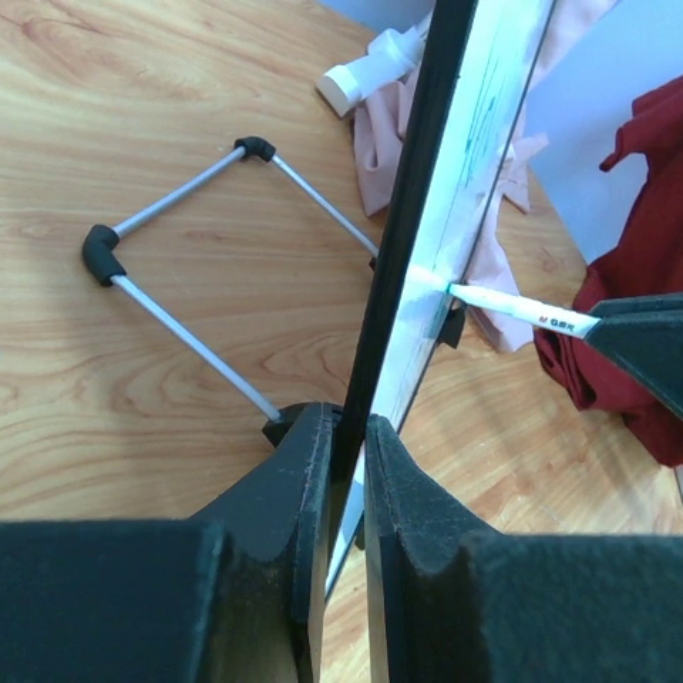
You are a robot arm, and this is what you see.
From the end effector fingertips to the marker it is one hundred forty-three millimetres.
